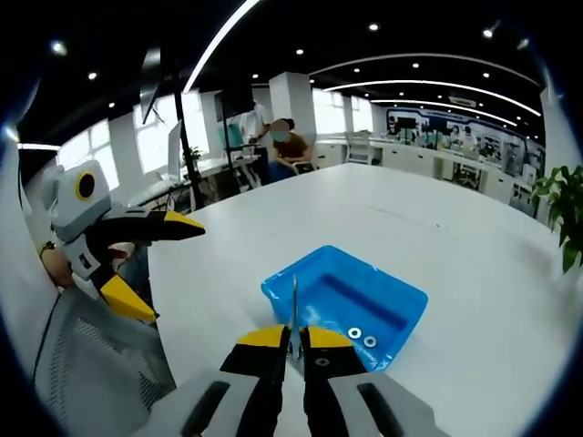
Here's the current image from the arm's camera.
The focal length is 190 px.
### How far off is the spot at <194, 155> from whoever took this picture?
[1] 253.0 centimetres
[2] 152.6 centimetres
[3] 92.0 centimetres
1

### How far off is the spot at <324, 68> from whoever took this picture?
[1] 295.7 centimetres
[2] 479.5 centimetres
1

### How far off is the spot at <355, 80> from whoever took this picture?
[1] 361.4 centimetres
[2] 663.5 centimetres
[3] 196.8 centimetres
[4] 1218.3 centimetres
1

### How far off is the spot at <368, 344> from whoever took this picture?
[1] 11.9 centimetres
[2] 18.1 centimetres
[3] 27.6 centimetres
2

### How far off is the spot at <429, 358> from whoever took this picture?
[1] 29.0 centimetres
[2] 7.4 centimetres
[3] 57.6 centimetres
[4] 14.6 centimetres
4

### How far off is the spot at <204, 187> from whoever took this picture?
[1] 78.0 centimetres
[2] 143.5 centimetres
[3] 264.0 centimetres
3

